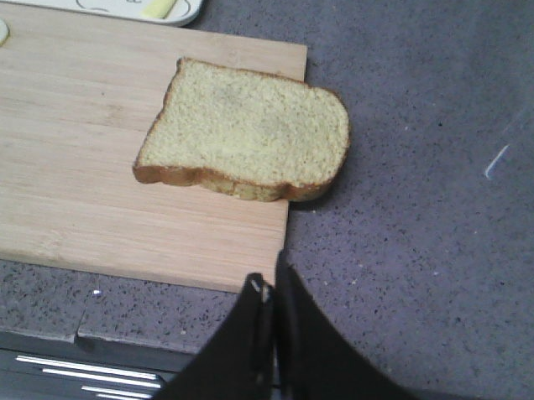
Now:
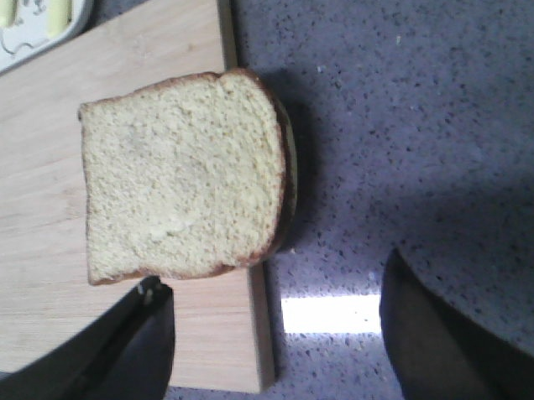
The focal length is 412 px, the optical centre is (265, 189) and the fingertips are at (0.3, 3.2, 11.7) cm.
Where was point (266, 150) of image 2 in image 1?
[337, 133]
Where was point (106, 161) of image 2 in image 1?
[193, 95]
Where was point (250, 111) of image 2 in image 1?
[331, 111]
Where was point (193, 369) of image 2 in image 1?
[209, 263]
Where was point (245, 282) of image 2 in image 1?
[284, 211]
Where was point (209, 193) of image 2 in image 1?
[287, 141]
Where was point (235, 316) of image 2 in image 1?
[268, 232]
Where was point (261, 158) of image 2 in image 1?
[333, 136]
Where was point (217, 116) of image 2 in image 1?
[305, 105]
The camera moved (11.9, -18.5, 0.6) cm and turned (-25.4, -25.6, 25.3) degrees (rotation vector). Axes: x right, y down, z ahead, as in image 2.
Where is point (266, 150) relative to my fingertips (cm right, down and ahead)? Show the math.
Same point in image 1: (337, 133)
Lens distortion: small
With the camera's turn undone = (337, 133) rotated by (25.4, 25.6, -25.3) degrees = (498, -208)
Parallax in y = -208 - 150 = -358 px
Pixels from centre = -208 - 189 = -397 px
Depth = (focal length × move down - pixels from centre × move ahead) / parallax = (412 × (-18.5) - (-397) × 0.6) / (-358) = (-7622 - (-238.2)) / (-358) = -7383.8 / (-358) = 20.6 cm
Right of the camera = (x - centre x) × depth / focal length = (266 - 265) × 20.6 / 412 = 0.1 cm
Down from the camera = (y - centre y) × depth / focal length = (150 - 189) × 20.6 / 412 = -2.0 cm
Offset = (right, down, depth) - fingertips = (0.1, -2.0, 20.6) - (0.3, 3.2, 11.7) = (-0.2, -5.2, 8.9) cm
Between the fingers? no
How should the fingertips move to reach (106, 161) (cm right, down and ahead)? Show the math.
Same point in image 1: (193, 95)
Lens distortion: small
With the camera's turn undone = (193, 95) rotated by (25.4, 25.6, -25.3) degrees = (293, -123)
Parallax in y = -123 - 161 = -284 px
Pixels from centre = -123 - 189 = -312 px
Depth = (focal length × move down - pixels from centre × move ahead) / parallax = (412 × (-18.5) - (-312) × 0.6) / (-284) = (-7622 - (-187.2)) / (-284) = -7434.8 / (-284) = 26.2 cm
Right of the camera = (x - centre x) × depth / focal length = (106 - 265) × 26.2 / 412 = -10.1 cm
Down from the camera = (y - centre y) × depth / focal length = (161 - 189) × 26.2 / 412 = -1.8 cm
Offset = (right, down, depth) - fingertips = (-10.1, -1.8, 26.2) - (0.3, 3.2, 11.7) = (-10.4, -5.0, 14.5) cm
Between the fingers? no
